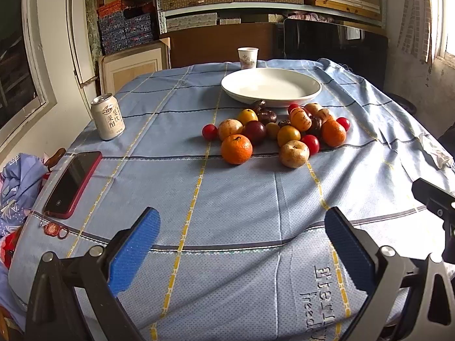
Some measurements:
[request] To stack the red phone on top of the tan apple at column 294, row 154, which way across the picture must the red phone be moved, right or left?
[reply] right
[request] Suppose I rotate this shot 90° clockwise to make it portrait. Will the paper cup sit lower or higher in the frame than the red phone?
[reply] lower
[request] For an observer way out past the tan apple and the paper cup, facing the camera, which would be the background object, the paper cup or the tan apple?
[reply] the tan apple
[request] A rangefinder aimed at the tan apple accidentally measured the paper cup instead. Is the resulting reading for the tan apple too low or too high?
[reply] too high
